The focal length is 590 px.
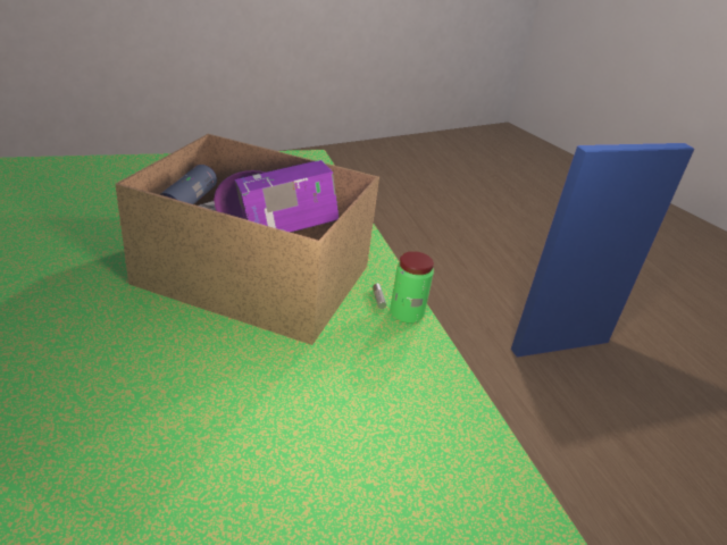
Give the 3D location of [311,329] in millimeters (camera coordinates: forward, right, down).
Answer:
(1059, -93, 103)

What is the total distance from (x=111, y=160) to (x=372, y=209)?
841 millimetres

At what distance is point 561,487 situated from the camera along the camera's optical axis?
1.929 metres

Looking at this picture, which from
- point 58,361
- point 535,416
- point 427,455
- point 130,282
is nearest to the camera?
point 427,455

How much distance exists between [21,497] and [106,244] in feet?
2.072

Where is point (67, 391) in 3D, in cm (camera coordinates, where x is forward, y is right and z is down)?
(92.5, -46.6, 18.7)

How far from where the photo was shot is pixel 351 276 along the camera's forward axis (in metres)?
1.209

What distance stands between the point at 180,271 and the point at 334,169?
0.373 metres

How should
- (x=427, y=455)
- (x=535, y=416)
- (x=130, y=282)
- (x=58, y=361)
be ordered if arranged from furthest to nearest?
(x=535, y=416) → (x=130, y=282) → (x=58, y=361) → (x=427, y=455)

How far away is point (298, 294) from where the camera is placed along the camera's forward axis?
102.9 cm

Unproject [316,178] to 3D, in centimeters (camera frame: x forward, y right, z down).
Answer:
(106.9, -8.6, -17.0)

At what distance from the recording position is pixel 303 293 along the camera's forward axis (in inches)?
40.28

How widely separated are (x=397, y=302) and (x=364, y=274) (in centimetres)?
16.9

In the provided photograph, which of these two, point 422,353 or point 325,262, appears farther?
point 422,353

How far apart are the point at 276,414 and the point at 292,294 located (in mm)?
213

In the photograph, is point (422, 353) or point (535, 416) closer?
point (422, 353)

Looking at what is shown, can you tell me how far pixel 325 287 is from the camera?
1.053 metres

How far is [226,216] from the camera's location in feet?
3.270

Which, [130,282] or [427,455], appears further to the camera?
[130,282]

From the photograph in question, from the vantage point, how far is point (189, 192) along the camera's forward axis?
111.2 centimetres

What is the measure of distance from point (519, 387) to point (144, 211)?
1.697 meters

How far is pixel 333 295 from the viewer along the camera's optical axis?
1.119 meters

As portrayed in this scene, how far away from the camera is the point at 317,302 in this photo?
103.2 cm
